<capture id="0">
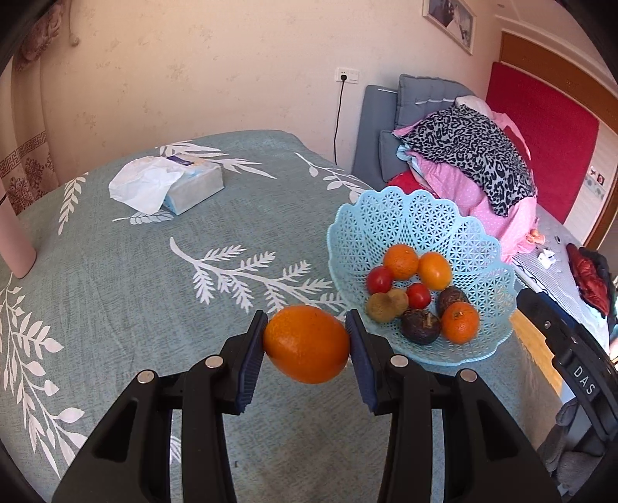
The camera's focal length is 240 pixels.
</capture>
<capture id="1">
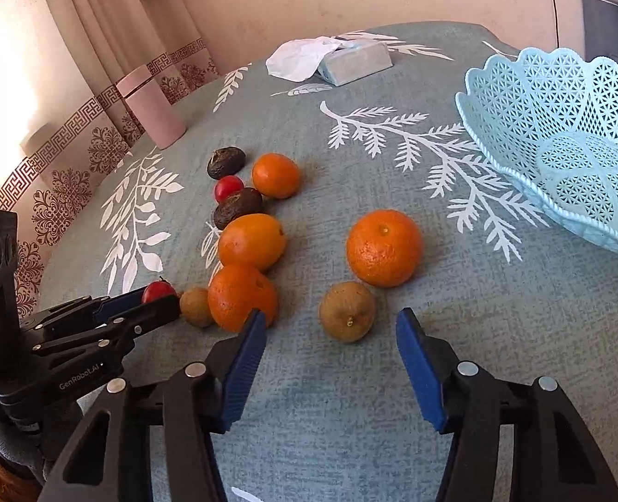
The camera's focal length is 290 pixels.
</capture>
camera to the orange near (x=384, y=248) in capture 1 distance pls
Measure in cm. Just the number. 12.7
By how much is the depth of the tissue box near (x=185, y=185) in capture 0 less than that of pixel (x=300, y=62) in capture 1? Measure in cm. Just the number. 5.2
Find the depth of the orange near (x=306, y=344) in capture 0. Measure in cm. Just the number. 9.5
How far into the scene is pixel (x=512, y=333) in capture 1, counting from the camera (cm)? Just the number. 10.2
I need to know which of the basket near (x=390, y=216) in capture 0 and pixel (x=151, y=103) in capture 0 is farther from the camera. pixel (x=151, y=103) in capture 0
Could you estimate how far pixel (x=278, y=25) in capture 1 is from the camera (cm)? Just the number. 84.2
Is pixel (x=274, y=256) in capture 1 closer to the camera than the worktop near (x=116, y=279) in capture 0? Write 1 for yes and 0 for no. 1
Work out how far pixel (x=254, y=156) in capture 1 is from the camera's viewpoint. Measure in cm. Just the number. 28.6
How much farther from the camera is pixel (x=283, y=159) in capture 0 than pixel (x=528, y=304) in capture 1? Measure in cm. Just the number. 33.0
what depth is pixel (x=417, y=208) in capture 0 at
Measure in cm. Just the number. 27.9
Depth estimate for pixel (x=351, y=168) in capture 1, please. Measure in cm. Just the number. 21.6
